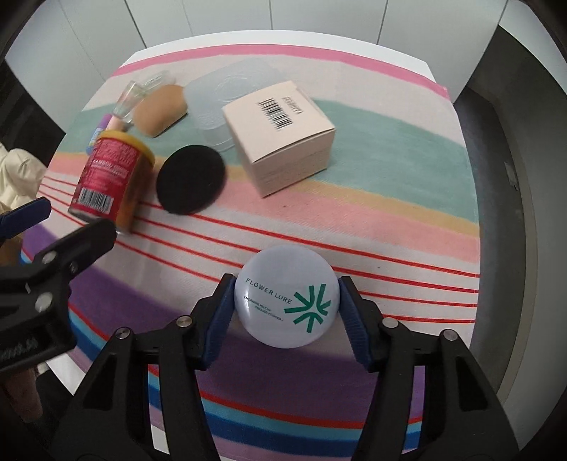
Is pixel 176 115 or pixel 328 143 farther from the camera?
pixel 176 115

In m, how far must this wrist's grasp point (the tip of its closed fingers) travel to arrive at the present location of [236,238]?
0.041

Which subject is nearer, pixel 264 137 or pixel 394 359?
pixel 394 359

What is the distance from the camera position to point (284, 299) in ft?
0.335

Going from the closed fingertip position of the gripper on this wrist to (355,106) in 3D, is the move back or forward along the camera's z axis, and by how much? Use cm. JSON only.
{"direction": "forward", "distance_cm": 3.7}

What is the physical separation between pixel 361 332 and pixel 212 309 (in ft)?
0.199

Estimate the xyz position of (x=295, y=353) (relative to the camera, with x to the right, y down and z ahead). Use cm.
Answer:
(0.6, 7.5, 11.0)

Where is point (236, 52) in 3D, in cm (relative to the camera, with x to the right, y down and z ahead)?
(-6.0, -21.3, 20.7)

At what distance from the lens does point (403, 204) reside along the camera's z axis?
0.447ft

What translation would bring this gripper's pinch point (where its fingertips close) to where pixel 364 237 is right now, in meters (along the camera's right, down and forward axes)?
(0.049, -0.027, 0.001)

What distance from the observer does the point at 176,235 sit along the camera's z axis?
135 millimetres

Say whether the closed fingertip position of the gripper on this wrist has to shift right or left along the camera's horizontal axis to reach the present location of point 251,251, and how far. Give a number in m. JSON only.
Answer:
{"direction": "left", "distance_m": 0.021}

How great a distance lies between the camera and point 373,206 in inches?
5.37

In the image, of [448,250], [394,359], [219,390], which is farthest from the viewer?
[448,250]

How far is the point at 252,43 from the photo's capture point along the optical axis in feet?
0.702

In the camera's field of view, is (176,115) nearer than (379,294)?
No

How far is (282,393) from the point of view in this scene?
0.101 metres

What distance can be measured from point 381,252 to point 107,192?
17.4cm

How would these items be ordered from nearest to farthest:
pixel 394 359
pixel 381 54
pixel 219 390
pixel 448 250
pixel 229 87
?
pixel 394 359
pixel 219 390
pixel 448 250
pixel 229 87
pixel 381 54

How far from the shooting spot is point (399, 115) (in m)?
0.163

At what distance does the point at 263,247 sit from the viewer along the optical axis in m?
0.130

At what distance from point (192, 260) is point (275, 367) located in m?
0.083

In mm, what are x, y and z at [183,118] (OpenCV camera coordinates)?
(-93, -97, 170)

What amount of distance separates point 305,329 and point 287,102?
12.2 centimetres

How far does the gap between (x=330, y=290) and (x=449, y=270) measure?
9.4 centimetres

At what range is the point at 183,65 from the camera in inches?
8.14

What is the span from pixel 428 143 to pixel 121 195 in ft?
0.786
